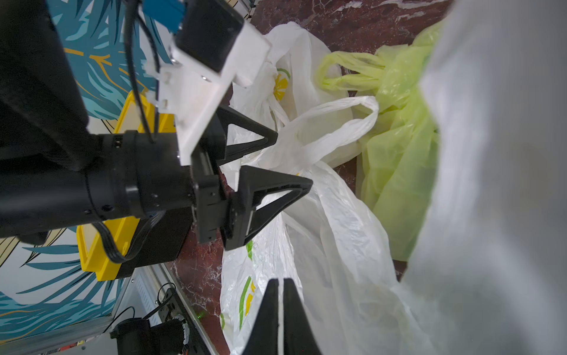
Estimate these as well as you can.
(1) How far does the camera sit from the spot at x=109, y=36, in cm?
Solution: 42.1 cm
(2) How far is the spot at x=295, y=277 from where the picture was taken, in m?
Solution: 0.211 m
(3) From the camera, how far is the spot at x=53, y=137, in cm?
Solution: 9.8 cm
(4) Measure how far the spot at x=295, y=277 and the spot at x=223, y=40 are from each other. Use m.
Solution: 0.203 m
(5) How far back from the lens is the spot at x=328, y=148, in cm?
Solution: 17.8 cm
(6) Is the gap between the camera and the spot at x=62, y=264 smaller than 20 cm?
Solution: No
